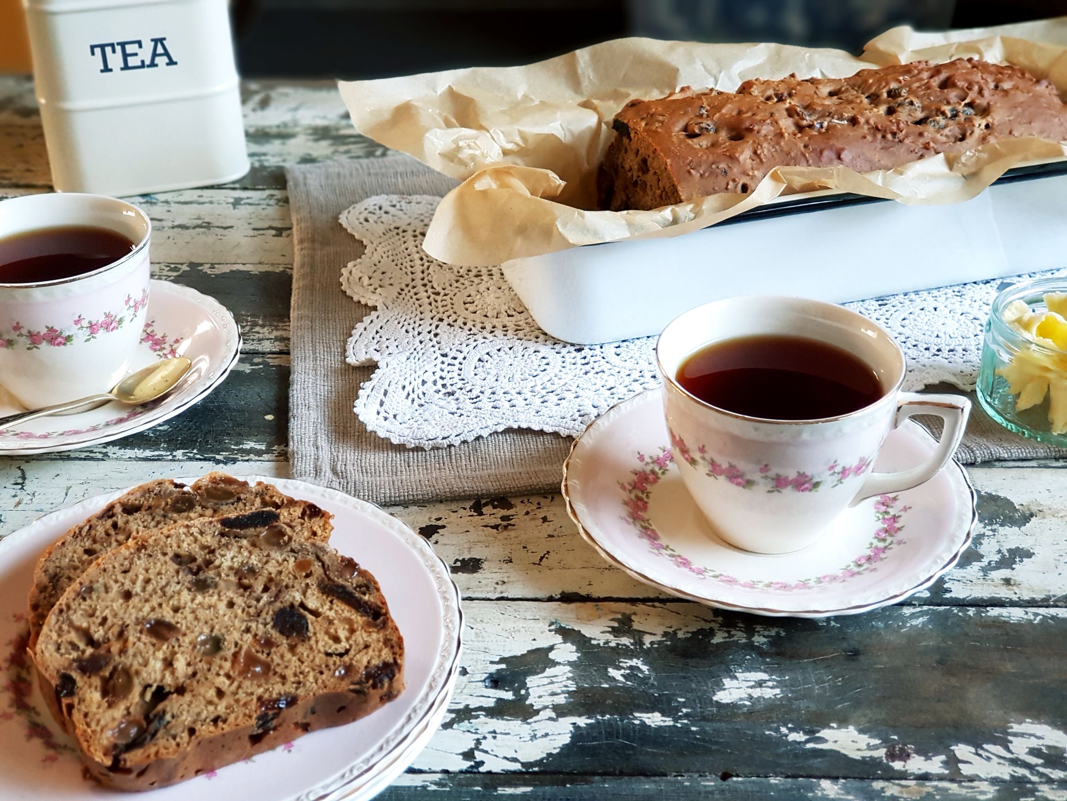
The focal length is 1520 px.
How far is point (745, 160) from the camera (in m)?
0.690
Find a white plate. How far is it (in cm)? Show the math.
Position in the image: (735, 579)
Endpoints: (565, 496), (959, 553)
Size in the image = √((959 − 565)² + (553 − 496)²) = 398 px
Real size ≈ 13.9 cm
Distance from the camera = focal length × real size / size in the image = 1520 × 13.9 / 398 = 53.1 cm
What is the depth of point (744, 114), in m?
0.722
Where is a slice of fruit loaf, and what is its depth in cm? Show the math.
Position in the image: (216, 645)
Endpoints: (52, 690), (385, 603)
Size in the image = √((385 − 52)² + (690 − 603)²) = 344 px
Real size ≈ 10.4 cm
Distance from the camera = focal length × real size / size in the image = 1520 × 10.4 / 344 = 46.0 cm
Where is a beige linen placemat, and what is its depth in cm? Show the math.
Position in the image: (337, 380)
Endpoints: (292, 166), (433, 496)
Size in the image = √((433 − 292)² + (496 − 166)²) = 359 px
Real size ≈ 14.7 cm
Distance from the camera = focal length × real size / size in the image = 1520 × 14.7 / 359 = 62.2 cm
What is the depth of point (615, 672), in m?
0.498
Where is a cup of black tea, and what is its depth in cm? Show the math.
Position in the image: (789, 415)
Endpoints: (665, 388), (953, 452)
Size in the image = √((953 − 665)² + (452 − 388)²) = 295 px
Real size ≈ 10.1 cm
Distance from the camera = focal length × real size / size in the image = 1520 × 10.1 / 295 = 52.0 cm
